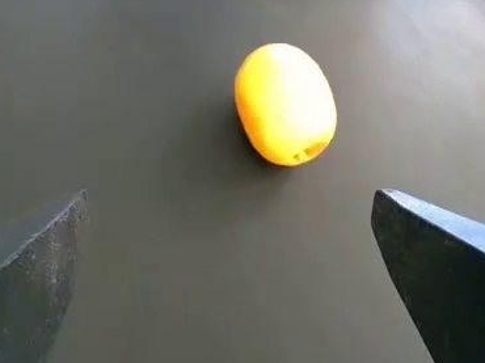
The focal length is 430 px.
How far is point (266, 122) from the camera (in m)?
0.25
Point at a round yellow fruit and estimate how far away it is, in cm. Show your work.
Pixel: (283, 89)
Endpoints: (258, 50), (313, 159)
Apparent size = √((313 − 258)² + (159 − 50)²) = 122 px
True size ≈ 7.3 cm
Depth = focal length × true size / apparent size = 430 × 7.3 / 122 = 25.7 cm
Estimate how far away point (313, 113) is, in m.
0.24
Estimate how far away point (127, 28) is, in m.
0.32
